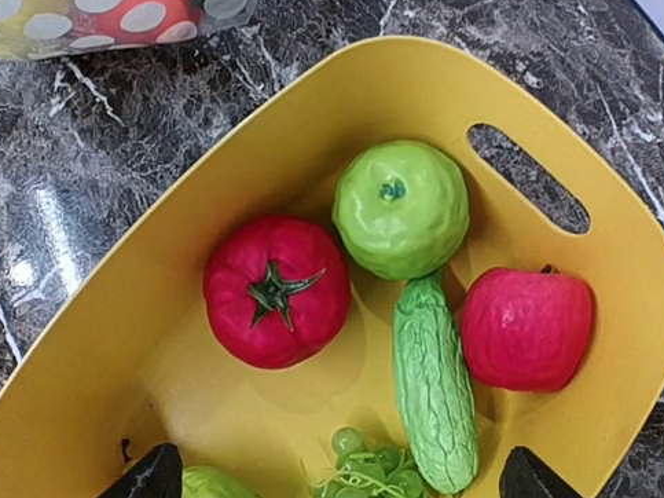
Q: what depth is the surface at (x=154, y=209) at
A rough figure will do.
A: I'd say 18 centimeters.
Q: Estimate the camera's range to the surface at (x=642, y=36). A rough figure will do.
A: Depth: 34 centimeters.
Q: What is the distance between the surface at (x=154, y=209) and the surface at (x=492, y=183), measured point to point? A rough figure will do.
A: Close to 18 centimeters.
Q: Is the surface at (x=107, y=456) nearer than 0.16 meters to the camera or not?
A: nope
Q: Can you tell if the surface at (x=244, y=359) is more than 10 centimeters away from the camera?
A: yep
